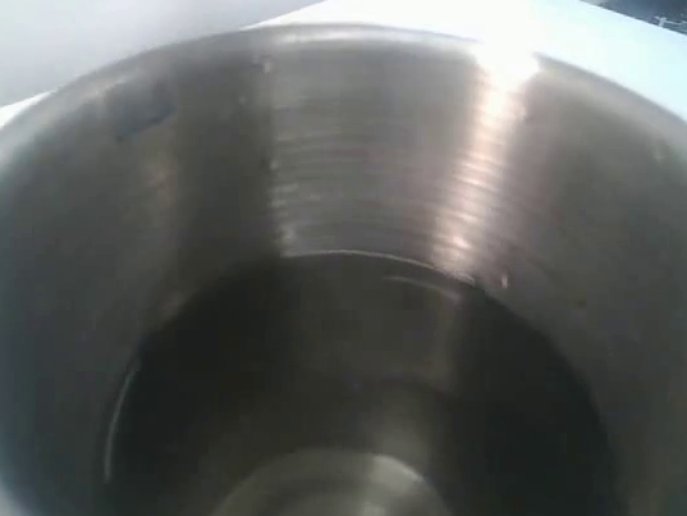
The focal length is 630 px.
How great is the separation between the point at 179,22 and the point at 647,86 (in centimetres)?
41.5

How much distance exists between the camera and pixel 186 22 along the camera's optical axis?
22.60 inches

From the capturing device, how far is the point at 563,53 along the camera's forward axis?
0.58 metres

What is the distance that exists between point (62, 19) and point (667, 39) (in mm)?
557

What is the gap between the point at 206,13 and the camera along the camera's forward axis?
588 mm

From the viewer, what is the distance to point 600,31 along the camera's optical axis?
626 millimetres

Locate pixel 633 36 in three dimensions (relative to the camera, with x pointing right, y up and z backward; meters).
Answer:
(0.287, 0.219, -0.626)

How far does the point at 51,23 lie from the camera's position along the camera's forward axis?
0.48 meters

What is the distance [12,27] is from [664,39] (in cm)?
58.6

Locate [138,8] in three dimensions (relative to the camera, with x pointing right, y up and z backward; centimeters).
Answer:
(-17.2, 21.0, -52.8)

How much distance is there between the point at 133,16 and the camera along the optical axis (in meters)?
0.53

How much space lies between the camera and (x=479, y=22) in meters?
0.61

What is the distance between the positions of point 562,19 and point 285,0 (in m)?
0.28

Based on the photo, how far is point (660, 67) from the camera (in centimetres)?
57.4
